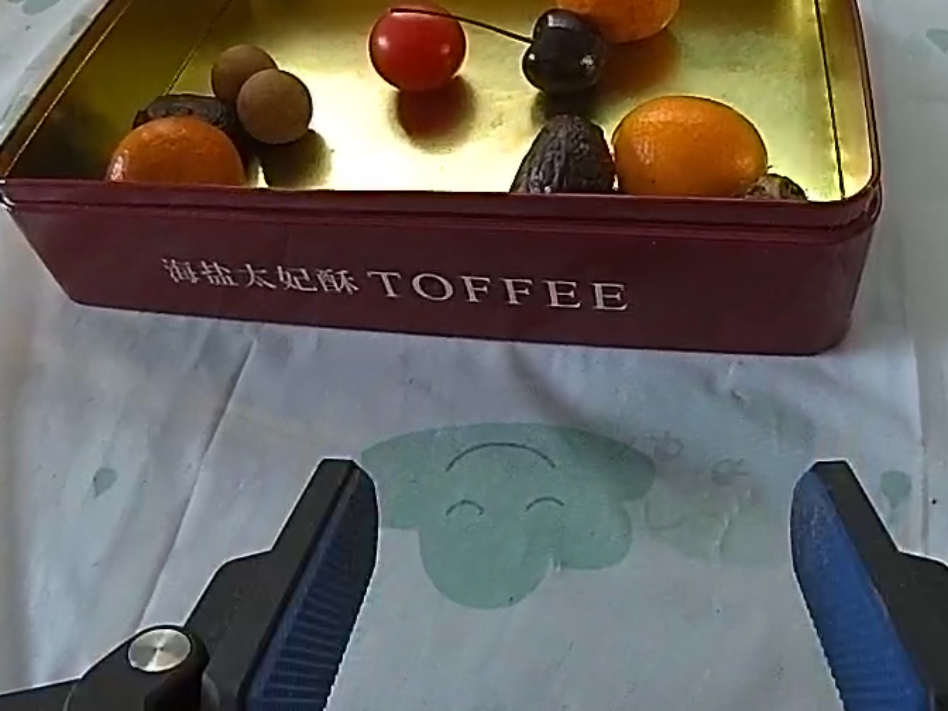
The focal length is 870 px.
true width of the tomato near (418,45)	1.2 inches
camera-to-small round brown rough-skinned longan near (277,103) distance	10.1 inches
